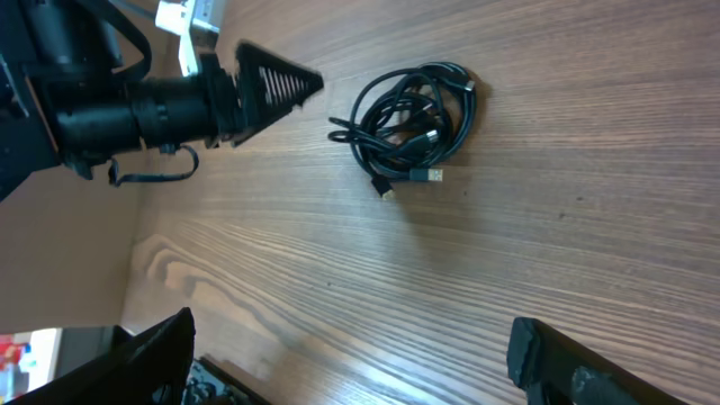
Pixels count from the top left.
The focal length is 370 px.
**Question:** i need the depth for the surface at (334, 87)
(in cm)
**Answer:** The surface at (334, 87) sits about 50.2 centimeters away.

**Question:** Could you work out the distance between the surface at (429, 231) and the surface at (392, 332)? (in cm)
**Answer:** Looks like 11.7 centimeters.

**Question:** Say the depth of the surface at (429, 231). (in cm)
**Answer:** 38.1 centimeters, roughly.

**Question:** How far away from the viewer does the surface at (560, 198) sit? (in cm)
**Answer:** The camera is 30.6 centimeters from the surface at (560, 198).

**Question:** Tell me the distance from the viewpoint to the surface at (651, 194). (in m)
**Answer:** The depth is 0.268 meters.

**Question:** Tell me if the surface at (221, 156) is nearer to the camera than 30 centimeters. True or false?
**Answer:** false

